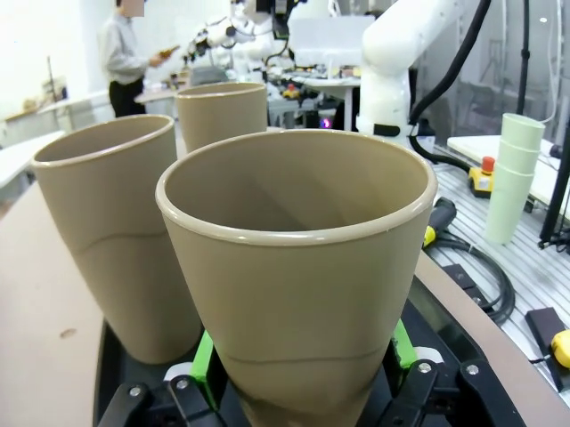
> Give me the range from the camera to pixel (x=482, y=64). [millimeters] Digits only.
2460
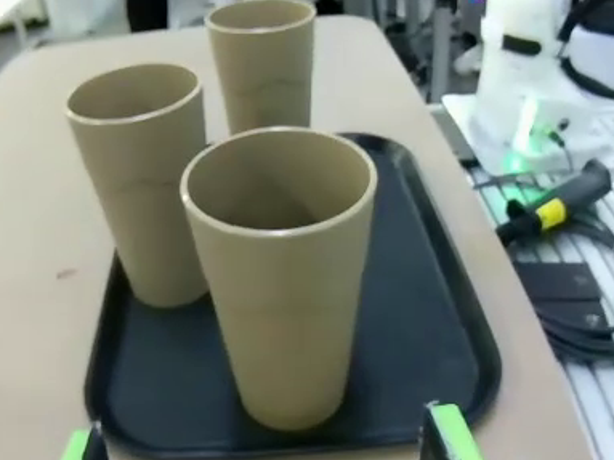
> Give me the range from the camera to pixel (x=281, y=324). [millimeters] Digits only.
260
